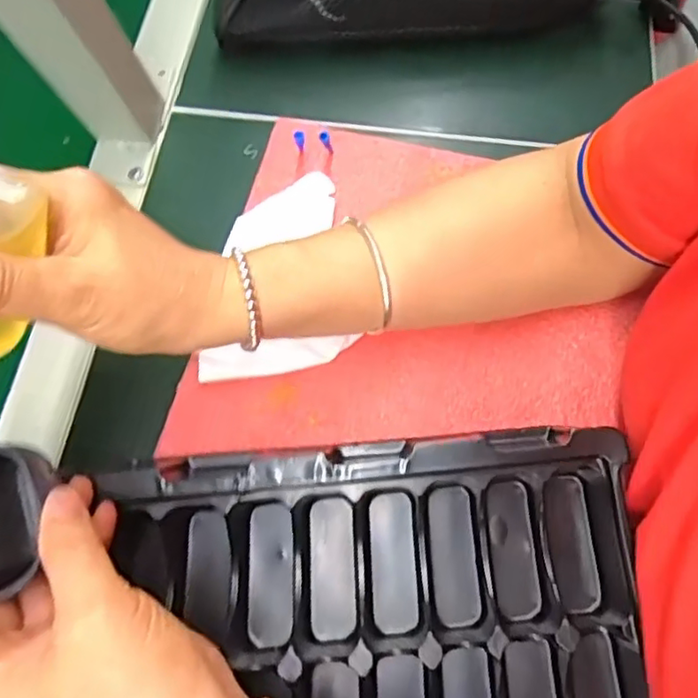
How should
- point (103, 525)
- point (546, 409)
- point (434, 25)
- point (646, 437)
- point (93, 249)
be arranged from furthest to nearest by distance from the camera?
1. point (434, 25)
2. point (546, 409)
3. point (103, 525)
4. point (646, 437)
5. point (93, 249)

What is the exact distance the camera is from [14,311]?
22.4 centimetres

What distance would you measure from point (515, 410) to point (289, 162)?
0.687 feet

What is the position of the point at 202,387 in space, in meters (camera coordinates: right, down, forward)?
(-0.079, 0.018, 0.361)

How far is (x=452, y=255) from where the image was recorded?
292 millimetres

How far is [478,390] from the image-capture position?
348mm

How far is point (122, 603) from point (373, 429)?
14.4cm

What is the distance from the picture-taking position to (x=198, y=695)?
25.1cm

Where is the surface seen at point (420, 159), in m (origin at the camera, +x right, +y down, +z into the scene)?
(0.049, -0.127, 0.383)

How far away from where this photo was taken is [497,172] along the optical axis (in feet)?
1.003

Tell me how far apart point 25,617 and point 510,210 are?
27.5 cm

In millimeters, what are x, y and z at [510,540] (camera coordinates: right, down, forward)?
(88, 99, 331)

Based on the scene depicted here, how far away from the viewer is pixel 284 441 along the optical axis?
351mm

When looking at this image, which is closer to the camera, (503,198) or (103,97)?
(503,198)

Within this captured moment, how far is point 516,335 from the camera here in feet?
1.159

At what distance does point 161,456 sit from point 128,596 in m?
0.104

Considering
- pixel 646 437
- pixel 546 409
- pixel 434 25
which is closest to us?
pixel 646 437

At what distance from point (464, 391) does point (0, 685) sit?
0.228 m

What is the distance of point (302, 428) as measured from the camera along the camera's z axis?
1.157ft

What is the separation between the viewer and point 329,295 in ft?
0.934

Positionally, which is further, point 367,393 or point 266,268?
point 367,393

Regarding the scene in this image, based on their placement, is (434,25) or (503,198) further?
(434,25)

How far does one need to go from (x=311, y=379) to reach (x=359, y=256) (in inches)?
3.79
